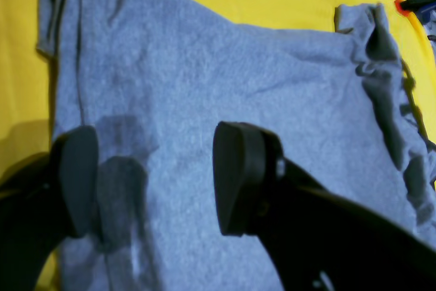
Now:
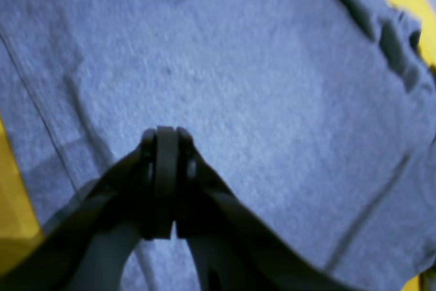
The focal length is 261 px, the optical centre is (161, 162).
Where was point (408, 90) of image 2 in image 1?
[419, 223]
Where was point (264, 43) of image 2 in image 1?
[313, 155]
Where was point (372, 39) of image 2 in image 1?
[398, 169]
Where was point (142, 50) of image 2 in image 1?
[209, 142]
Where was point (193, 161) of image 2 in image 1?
on the gripper
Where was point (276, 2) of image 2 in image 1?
[329, 115]
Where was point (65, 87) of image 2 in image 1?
[128, 169]
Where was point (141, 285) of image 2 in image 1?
out of view
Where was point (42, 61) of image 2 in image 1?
[114, 137]
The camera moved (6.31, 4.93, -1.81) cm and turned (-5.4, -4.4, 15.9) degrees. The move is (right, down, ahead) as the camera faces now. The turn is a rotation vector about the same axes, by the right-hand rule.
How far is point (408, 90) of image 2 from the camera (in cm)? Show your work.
Same point in image 1: (419, 223)
Lens distortion: too large to triangulate
Depth ~ 37.4 cm
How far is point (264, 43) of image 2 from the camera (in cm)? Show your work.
Same point in image 1: (313, 155)
Lens distortion: small
Corrected for the turn = (313, 155) rotated by (5.4, 4.4, -15.9) degrees = (332, 82)
Disparity in x = 332 - 264 = 68 px
Pixels from centre = 332 - 161 = 171 px
Depth = (focal length * move right - pixels from centre * move ahead) / disparity = (261 * 6.31 - 171 * (-1.81)) / 68 = (1646.91 - (-309.51)) / 68 = 1956.42 / 68 = 28.8 cm
